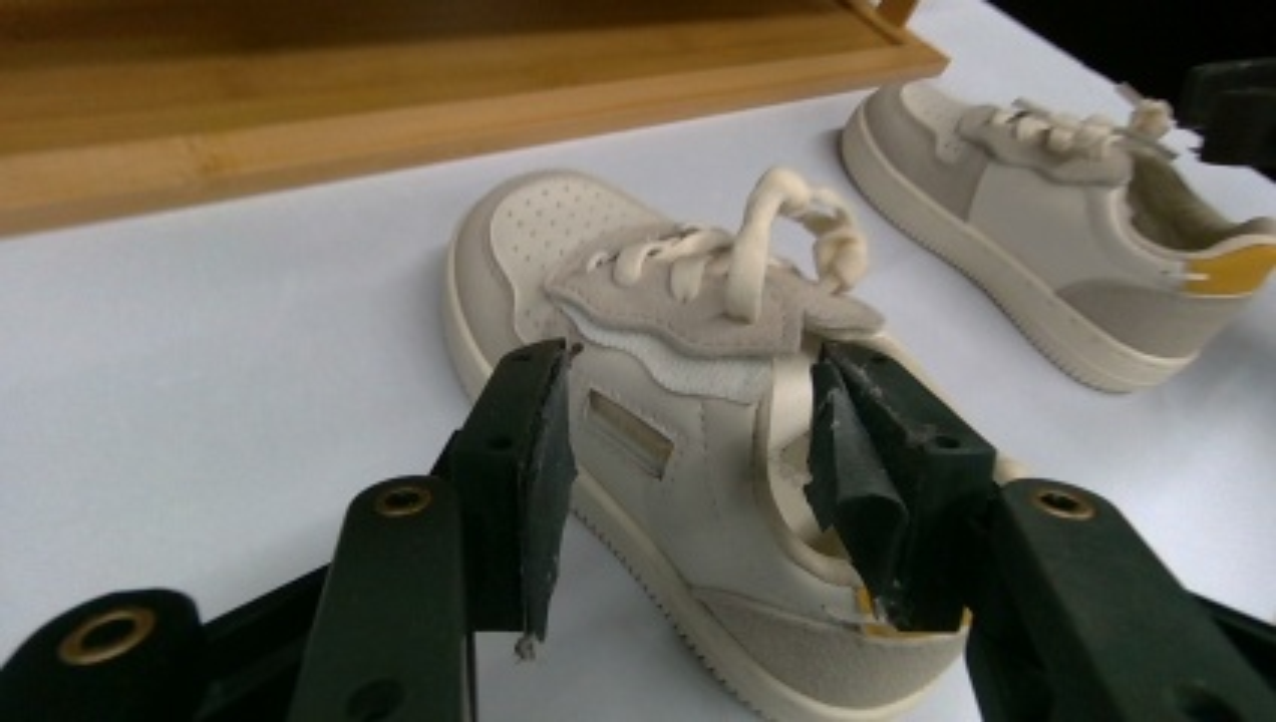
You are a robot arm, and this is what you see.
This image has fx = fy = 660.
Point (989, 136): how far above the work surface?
It's 5 cm up.
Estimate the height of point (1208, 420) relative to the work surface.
Its height is 0 cm.
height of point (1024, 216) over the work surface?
It's 3 cm up.
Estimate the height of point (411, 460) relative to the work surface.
It's 0 cm up.
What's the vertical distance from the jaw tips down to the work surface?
The drop is 6 cm.
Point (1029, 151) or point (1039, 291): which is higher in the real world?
Point (1029, 151) is higher.
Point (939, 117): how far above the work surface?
Its height is 4 cm.
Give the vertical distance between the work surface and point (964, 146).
It's 4 cm up.
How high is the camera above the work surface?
It's 15 cm up.
